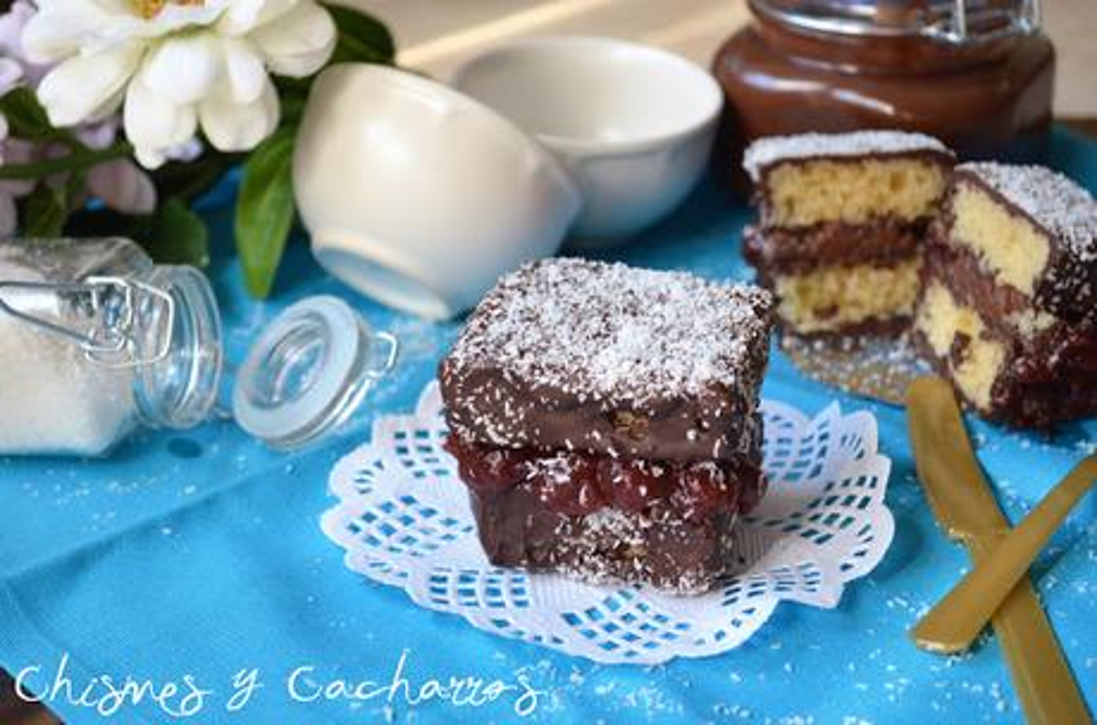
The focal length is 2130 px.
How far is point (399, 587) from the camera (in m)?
0.435
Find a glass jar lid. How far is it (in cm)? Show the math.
Position in the image: (308, 373)
Edge pixels: (242, 428), (366, 323)
Apparent span = √((366 − 242)² + (428 − 323)²) = 162 px
Real span ≈ 3.7 cm
Distance = focal length × real span / apparent span = 2130 × 3.7 / 162 = 48.6 cm
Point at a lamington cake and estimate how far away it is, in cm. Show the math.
Position in the image: (611, 420)
Edge pixels: (561, 261), (661, 587)
Apparent span = √((661 − 561)² + (587 − 261)²) = 341 px
Real span ≈ 6.8 cm
Distance = focal length × real span / apparent span = 2130 × 6.8 / 341 = 42.5 cm
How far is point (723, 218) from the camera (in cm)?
59.2
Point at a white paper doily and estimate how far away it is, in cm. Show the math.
Position in the image: (618, 623)
Edge pixels: (337, 542), (890, 537)
Apparent span = √((890 − 337)² + (542 − 537)²) = 553 px
Real span ≈ 11.4 cm
Distance = focal length × real span / apparent span = 2130 × 11.4 / 553 = 43.9 cm
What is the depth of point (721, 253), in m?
0.572
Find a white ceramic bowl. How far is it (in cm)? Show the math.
Position in the image: (423, 189)
Edge pixels: (301, 132), (554, 251)
Apparent span = √((554 − 301)² + (251 − 132)²) = 280 px
Real span ≈ 6.8 cm
Distance = focal length × real span / apparent span = 2130 × 6.8 / 280 = 51.7 cm
